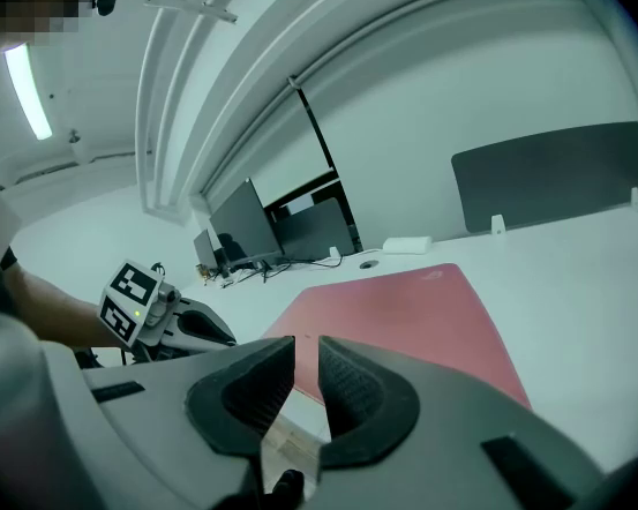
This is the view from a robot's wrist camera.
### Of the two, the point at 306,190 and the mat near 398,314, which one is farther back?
the point at 306,190

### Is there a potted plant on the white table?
No, there isn't one.

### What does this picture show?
A tilted wide-angle view over a gripper's dark jaws shows a white table with a reddish-pink mat on it, computer monitors further back, and a person's arm by another device with black-and-white square markers on the left.

